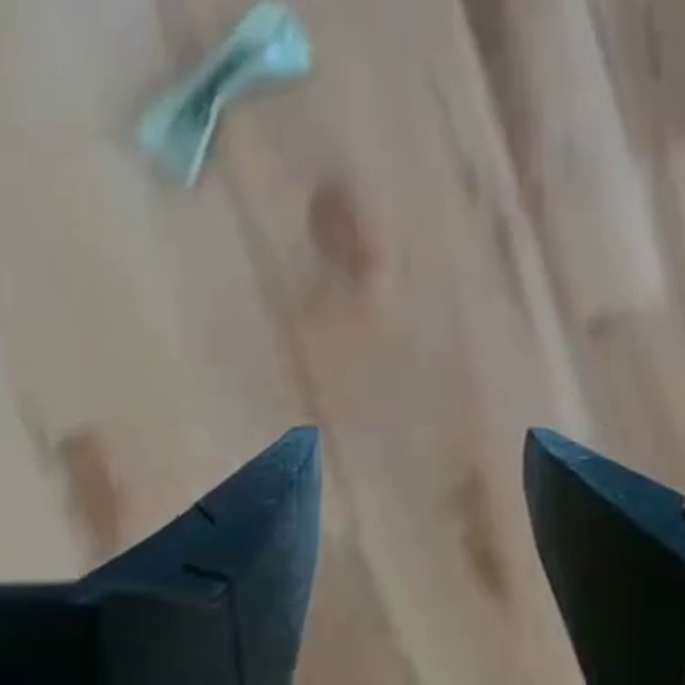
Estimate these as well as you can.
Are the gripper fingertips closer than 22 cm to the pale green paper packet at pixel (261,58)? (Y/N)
Y
